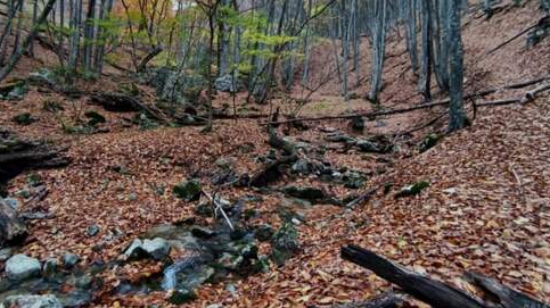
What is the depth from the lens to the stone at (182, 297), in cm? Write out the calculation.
Edge pixels: (168, 299), (196, 294)
Physical size across the line of sight ≈ 30.0 cm
Size in the image = sqrt((196 - 168)^2 + (299 - 294)^2) = 28 px
Focal length ≈ 350 px
Depth = focal length * physical size / size in the image = 350 * 30.0 / 28 = 375.0 cm
